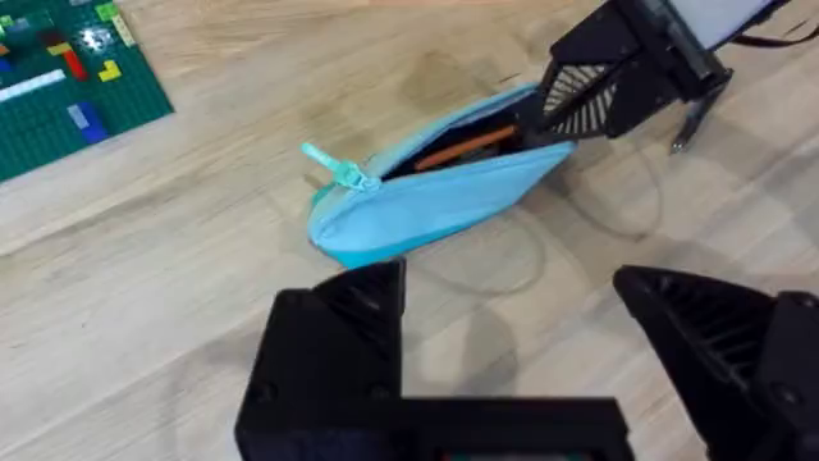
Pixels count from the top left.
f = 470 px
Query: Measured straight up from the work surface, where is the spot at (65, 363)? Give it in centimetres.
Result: About 0.0cm.
